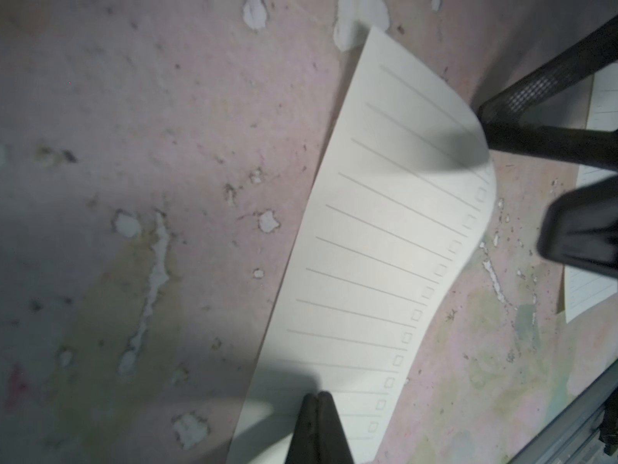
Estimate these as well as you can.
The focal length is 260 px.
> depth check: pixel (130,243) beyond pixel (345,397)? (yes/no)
No.
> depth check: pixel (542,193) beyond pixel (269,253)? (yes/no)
Yes.
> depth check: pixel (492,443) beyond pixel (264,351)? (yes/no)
Yes.
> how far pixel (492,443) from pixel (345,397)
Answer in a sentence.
Measured point to point, pixel (492,443) and pixel (345,397) are 141 mm apart.
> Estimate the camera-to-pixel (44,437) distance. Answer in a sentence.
From the lens, pixel (44,437) is about 61 mm away.
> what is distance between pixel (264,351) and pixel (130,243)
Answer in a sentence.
From pixel (264,351) to pixel (130,243) it is 46 mm.
